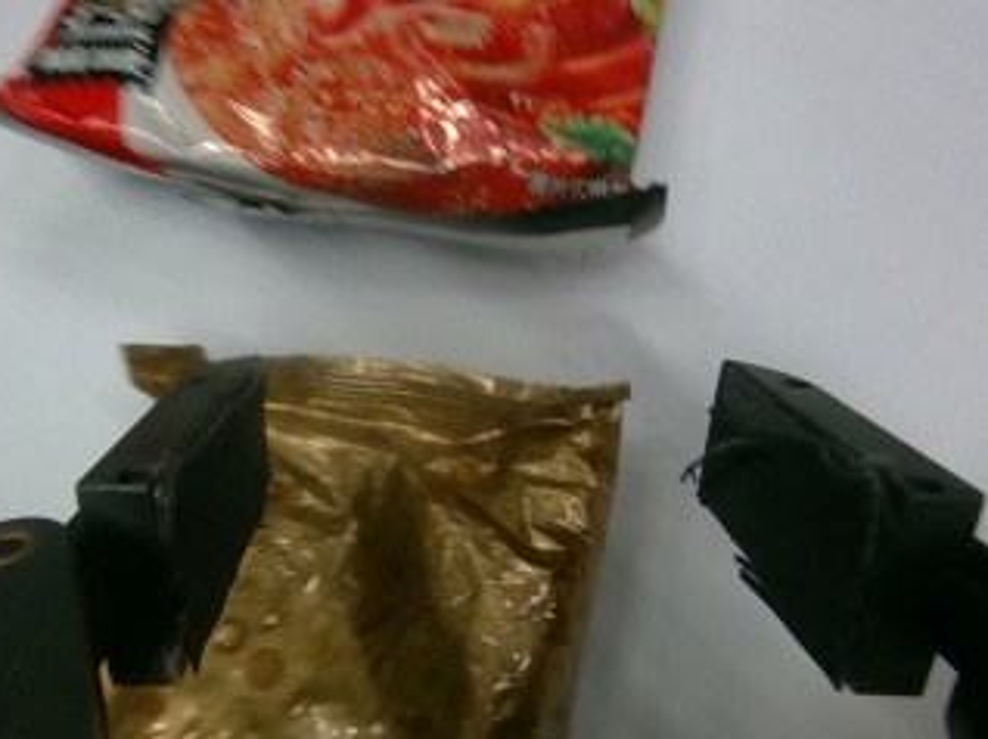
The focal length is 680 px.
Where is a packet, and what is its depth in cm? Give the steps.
Position in the image: (436, 116)
Edge pixels: (10, 124), (638, 124)
Apparent size = 638 − 10 = 628 px
Physical size ≈ 13.3 cm
Distance from the camera = focal length × physical size / apparent size = 680 × 13.3 / 628 = 14.4 cm
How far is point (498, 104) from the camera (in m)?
0.14
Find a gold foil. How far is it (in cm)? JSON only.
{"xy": [399, 628], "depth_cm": 10.8}
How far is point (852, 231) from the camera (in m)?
0.16
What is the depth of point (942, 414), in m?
0.14
